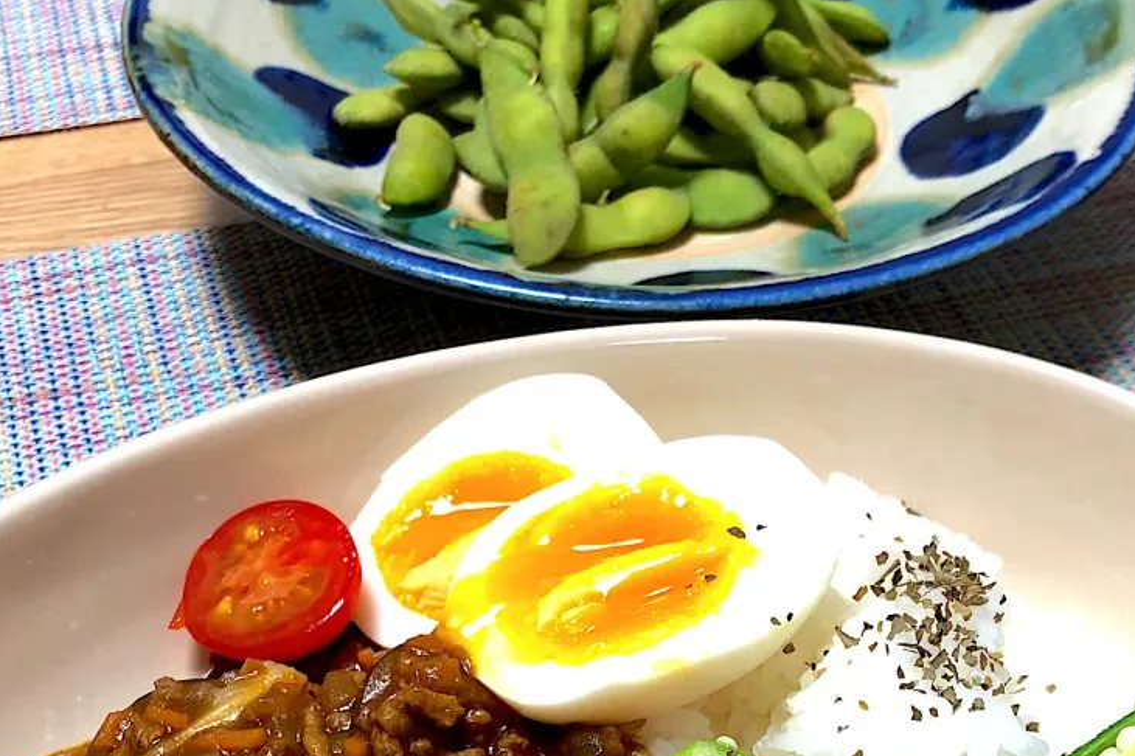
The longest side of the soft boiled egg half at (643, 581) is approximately 2 inches.
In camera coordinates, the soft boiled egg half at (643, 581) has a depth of 11 inches.
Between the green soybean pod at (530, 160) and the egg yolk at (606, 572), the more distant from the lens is the green soybean pod.
